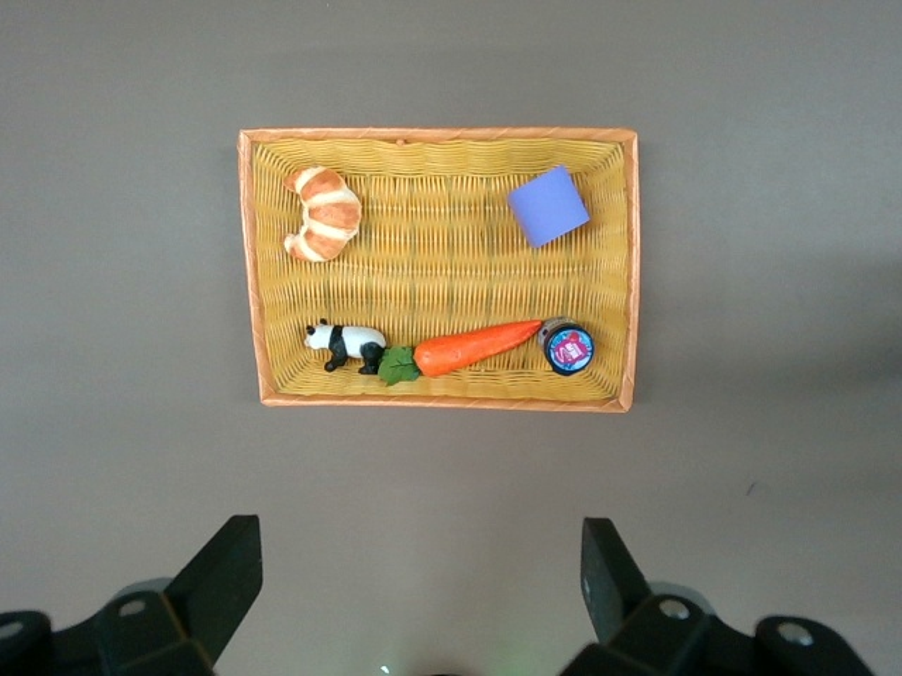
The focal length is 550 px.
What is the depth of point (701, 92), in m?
0.57
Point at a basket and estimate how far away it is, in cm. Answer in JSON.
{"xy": [440, 261], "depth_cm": 61.1}
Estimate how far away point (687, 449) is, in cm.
64.0
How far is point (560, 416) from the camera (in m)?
0.64
